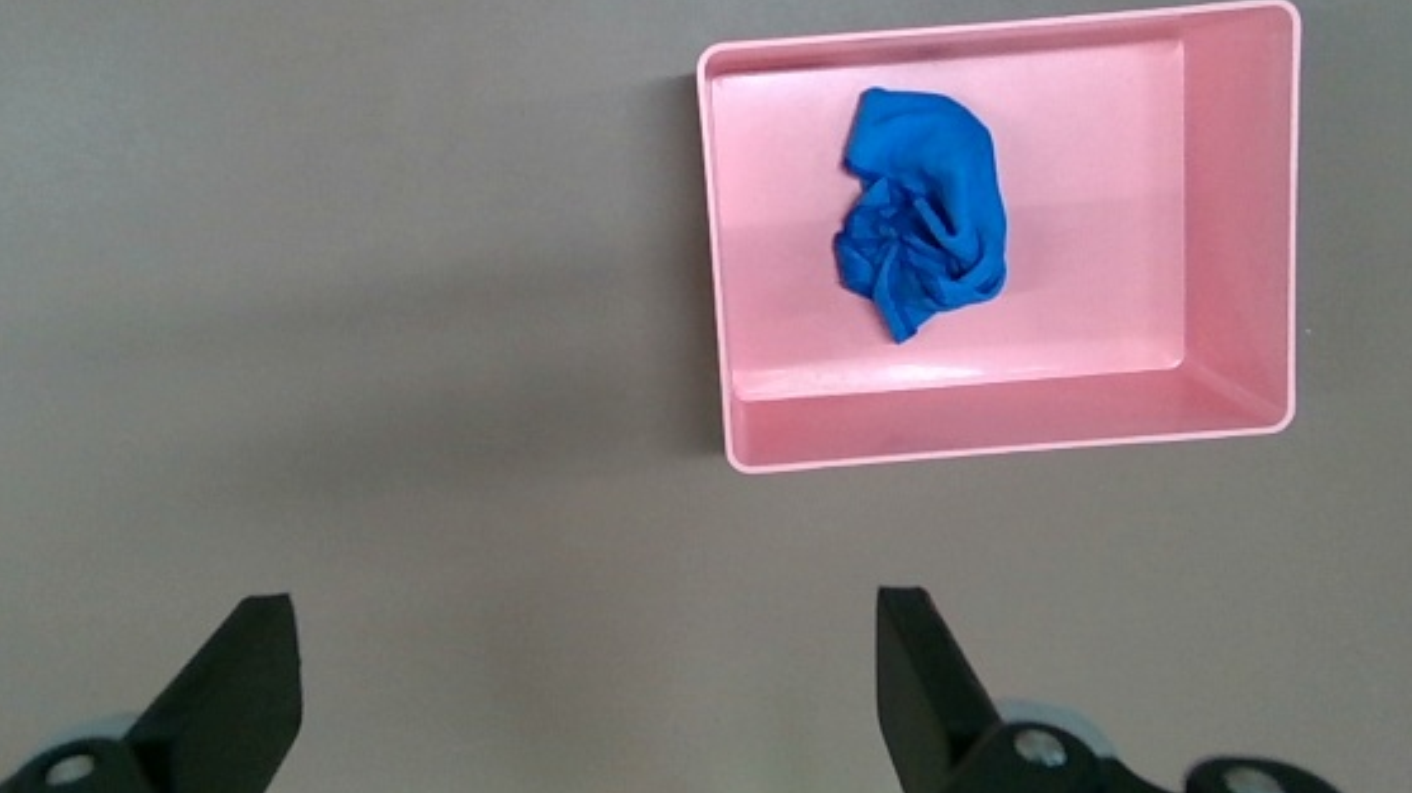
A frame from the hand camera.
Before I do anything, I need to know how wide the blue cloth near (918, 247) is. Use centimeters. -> 9.4
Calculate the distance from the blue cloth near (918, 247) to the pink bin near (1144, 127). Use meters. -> 0.167
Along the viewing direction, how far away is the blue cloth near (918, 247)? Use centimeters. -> 59.6
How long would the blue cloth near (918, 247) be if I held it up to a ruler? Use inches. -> 5.6
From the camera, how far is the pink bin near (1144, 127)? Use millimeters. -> 614
